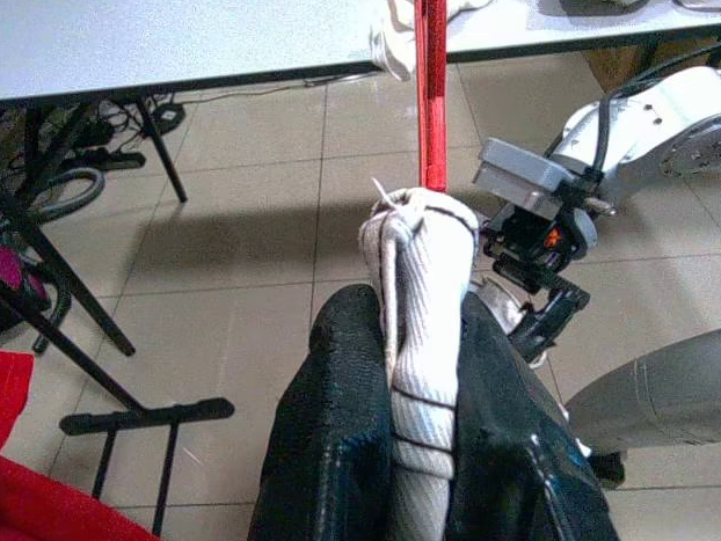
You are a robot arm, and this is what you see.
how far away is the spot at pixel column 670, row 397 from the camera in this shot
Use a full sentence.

From the viewpoint of this photo, the spot at pixel column 670, row 397 is 42.3 centimetres away.

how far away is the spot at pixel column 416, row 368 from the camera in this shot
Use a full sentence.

From the viewpoint of this photo, the spot at pixel column 416, row 368 is 6.4 centimetres away.

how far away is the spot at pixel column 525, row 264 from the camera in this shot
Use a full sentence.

From the viewpoint of this photo, the spot at pixel column 525, row 264 is 32.7 centimetres away.

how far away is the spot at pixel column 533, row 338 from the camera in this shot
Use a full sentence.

From the viewpoint of this photo, the spot at pixel column 533, row 338 is 34.0 centimetres away.

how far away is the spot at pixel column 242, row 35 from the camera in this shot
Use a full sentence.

From the viewpoint of this photo, the spot at pixel column 242, row 35 is 66.8 centimetres away.

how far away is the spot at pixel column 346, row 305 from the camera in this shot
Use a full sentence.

From the viewpoint of this photo, the spot at pixel column 346, row 305 is 7.1 centimetres away.

